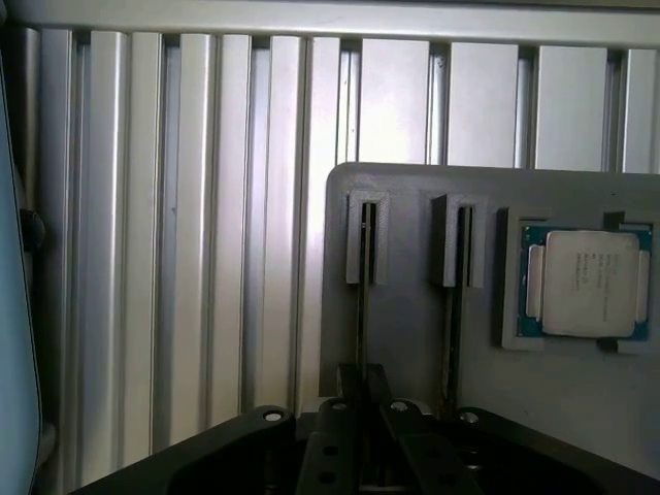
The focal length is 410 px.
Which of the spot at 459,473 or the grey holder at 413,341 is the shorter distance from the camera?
The spot at 459,473
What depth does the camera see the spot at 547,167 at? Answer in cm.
17.9 cm
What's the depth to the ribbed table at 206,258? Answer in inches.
7.2 in
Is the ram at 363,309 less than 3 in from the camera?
Nope
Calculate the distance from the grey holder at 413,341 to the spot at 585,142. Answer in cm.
11.7 cm
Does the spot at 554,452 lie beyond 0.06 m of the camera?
Yep
